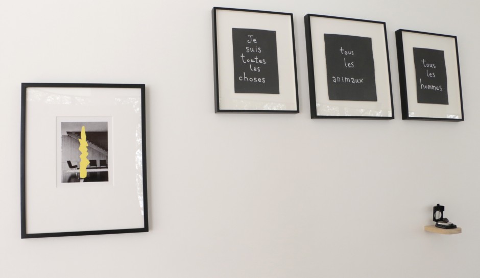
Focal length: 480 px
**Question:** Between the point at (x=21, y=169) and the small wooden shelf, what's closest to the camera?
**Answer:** The point at (x=21, y=169)

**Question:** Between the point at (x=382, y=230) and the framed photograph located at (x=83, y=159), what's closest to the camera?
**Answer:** The framed photograph located at (x=83, y=159)

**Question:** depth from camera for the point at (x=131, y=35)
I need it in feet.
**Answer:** Around 5.3 feet

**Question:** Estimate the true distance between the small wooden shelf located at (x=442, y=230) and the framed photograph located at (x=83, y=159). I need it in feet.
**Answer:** Around 4.3 feet

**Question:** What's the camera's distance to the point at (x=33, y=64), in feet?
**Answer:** Around 5.0 feet

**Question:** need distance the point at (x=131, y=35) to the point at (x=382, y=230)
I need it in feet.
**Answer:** Around 3.7 feet

